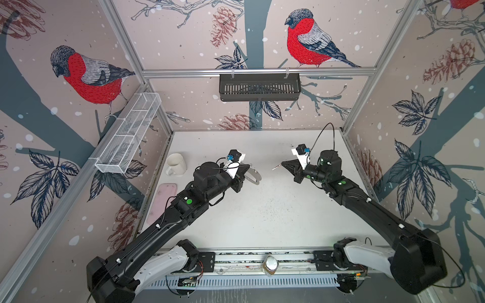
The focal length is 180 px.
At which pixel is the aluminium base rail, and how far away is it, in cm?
(227, 262), 75.9 cm
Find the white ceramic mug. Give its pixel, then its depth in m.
(176, 164), 0.940 m
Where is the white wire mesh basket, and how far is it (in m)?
(131, 128), 0.829 m
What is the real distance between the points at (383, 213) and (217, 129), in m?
1.035
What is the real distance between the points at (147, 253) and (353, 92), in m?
1.203
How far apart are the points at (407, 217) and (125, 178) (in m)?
1.262
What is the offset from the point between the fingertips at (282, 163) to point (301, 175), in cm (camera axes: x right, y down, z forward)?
6.3, 4.1, -7.2
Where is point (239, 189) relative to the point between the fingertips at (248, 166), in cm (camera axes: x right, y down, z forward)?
-3.3, 7.3, -7.0
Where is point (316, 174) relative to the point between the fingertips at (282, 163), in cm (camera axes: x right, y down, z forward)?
10.9, 3.3, -9.6
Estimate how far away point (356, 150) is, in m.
1.159
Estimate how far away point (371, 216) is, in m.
0.599
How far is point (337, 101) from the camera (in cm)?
113.2
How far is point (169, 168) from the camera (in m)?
0.951
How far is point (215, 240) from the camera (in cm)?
81.9
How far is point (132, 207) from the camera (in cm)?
90.3
